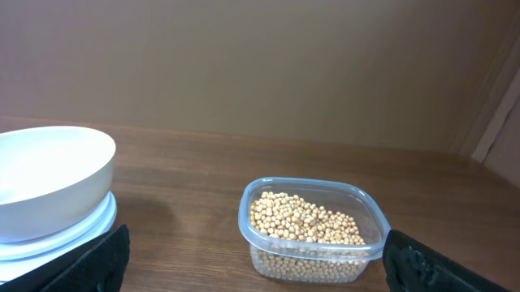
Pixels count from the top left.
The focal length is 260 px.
The forward offset of the container at [331, 263] from the gripper's fingertips along the tool axis is 0.116 meters.
To grasp the bowl at [57, 158], the jaws have to slide left.
You point straight at the container at [331, 263] after moving 0.072 meters to the right and 0.143 meters down.
